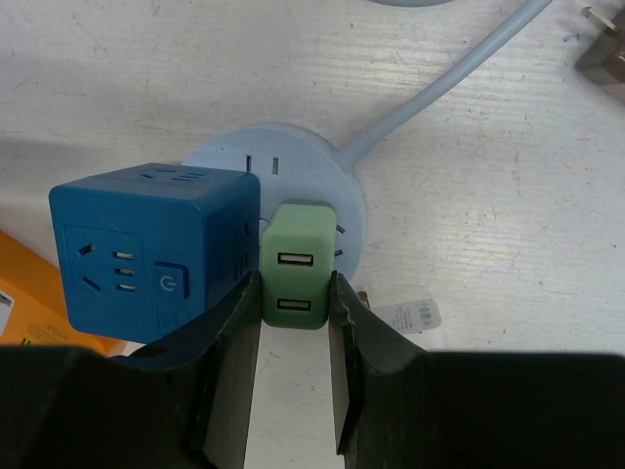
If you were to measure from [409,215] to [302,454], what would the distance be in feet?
0.608

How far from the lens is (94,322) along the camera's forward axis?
0.143m

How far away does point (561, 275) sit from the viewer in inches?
7.86

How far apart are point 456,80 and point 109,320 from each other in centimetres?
18.1

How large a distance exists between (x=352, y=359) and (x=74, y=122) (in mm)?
219

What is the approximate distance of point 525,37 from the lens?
169mm

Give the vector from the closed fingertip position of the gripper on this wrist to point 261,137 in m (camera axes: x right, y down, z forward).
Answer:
(-0.017, -0.063, 0.023)

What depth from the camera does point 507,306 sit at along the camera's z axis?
8.24 inches

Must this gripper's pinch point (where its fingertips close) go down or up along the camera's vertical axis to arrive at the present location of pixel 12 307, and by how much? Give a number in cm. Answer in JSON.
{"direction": "down", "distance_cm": 2.3}

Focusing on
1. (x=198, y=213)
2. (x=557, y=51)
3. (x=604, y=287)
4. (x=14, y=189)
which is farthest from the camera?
(x=14, y=189)

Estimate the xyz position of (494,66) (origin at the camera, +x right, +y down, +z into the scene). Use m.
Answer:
(0.084, -0.080, 0.174)

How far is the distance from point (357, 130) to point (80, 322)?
14.9 cm

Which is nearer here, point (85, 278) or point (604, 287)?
point (85, 278)

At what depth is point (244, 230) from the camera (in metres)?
0.161

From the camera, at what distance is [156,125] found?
8.16 inches

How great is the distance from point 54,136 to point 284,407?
21.9 centimetres

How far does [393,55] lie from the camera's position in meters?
0.179

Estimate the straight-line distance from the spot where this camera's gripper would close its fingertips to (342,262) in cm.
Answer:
4.3

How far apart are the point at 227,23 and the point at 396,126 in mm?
97

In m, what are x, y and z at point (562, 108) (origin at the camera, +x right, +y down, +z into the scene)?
(0.116, -0.061, 0.176)

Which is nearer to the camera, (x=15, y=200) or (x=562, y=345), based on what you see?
(x=562, y=345)

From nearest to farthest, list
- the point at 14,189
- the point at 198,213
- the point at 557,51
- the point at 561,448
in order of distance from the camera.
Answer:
the point at 561,448, the point at 198,213, the point at 557,51, the point at 14,189

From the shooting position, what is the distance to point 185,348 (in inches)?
3.08

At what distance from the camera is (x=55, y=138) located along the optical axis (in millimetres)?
219

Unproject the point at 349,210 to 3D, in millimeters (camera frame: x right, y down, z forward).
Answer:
(17, -14, 175)

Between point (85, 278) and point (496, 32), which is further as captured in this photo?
point (496, 32)

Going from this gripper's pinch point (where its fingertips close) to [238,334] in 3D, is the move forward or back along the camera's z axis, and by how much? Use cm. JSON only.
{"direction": "back", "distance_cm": 5.9}
